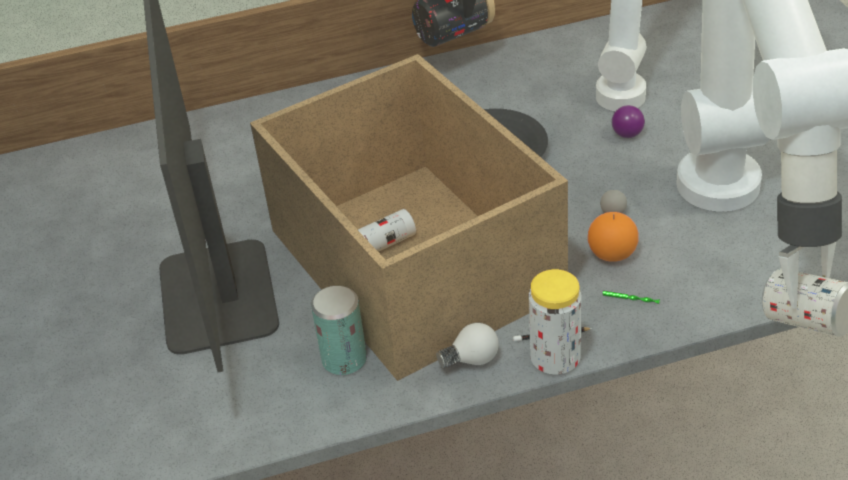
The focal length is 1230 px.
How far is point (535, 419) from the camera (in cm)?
283.7
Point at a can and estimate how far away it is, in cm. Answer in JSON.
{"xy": [339, 330], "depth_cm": 170.3}
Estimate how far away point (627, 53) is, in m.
2.108
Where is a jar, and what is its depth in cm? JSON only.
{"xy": [555, 321], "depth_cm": 166.2}
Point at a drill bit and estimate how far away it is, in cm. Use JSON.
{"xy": [629, 297], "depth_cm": 183.5}
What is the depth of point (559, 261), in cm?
180.3
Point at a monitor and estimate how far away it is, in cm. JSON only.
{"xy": [199, 225], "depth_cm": 174.3}
